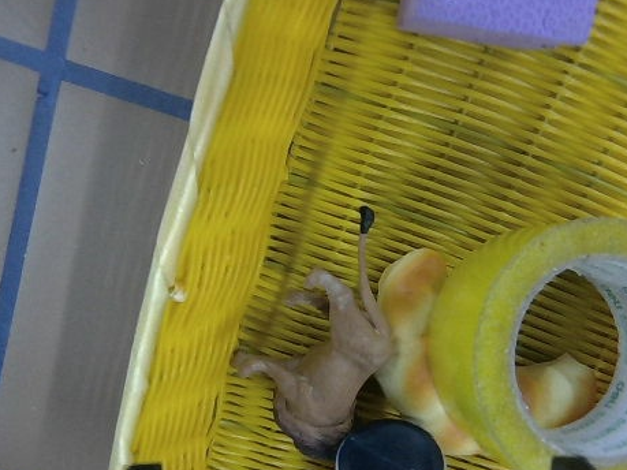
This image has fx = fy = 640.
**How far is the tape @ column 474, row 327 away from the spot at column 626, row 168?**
11.6 centimetres.

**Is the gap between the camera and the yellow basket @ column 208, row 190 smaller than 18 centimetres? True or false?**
False.

